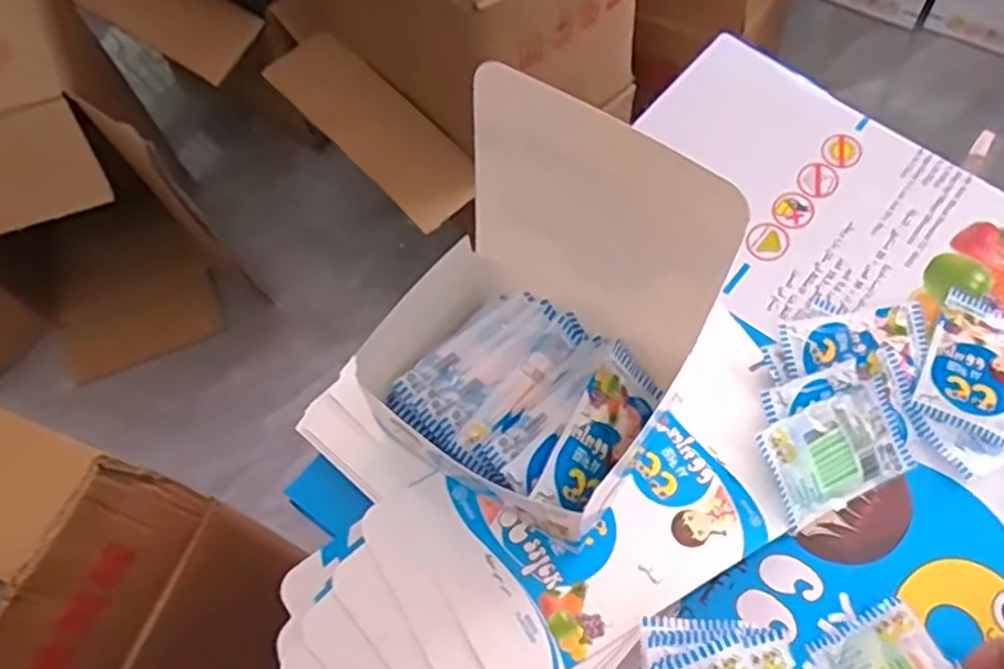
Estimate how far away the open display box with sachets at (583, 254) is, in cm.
37.9
